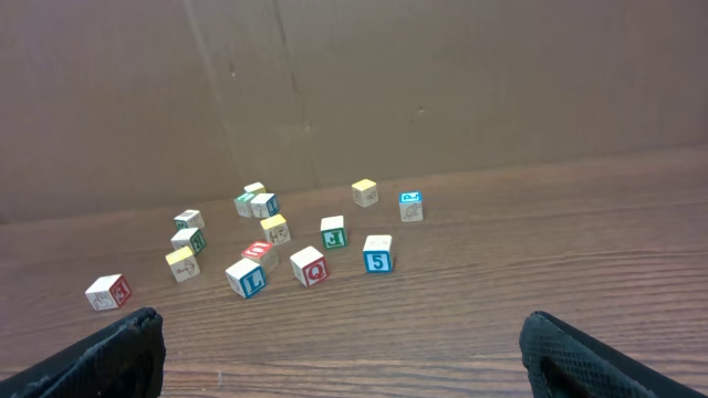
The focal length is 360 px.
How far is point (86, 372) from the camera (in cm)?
6.8
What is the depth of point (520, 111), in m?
0.552
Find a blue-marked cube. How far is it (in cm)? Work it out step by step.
Pixel: (379, 242)
Edge pixels: (378, 236), (378, 272)
Size in pixels = 272 − 236 = 36 px
True size ≈ 4.1 cm
Depth = focal length × true size ÷ size in pixels = 360 × 4.1 ÷ 36 = 41.0 cm
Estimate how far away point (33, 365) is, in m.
0.372
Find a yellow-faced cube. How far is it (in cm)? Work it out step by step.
Pixel: (277, 231)
Edge pixels: (271, 216), (280, 244)
Size in pixels = √((280 − 271)² + (244 − 216)²) = 29 px
True size ≈ 4.0 cm
Depth = focal length × true size ÷ size in pixels = 360 × 4.0 ÷ 29 = 49.7 cm
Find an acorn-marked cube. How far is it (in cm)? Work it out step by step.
Pixel: (108, 292)
Edge pixels: (99, 277), (117, 308)
Size in pixels = √((117 − 99)² + (308 − 277)²) = 36 px
True size ≈ 4.3 cm
Depth = focal length × true size ÷ size in pixels = 360 × 4.3 ÷ 36 = 43.0 cm
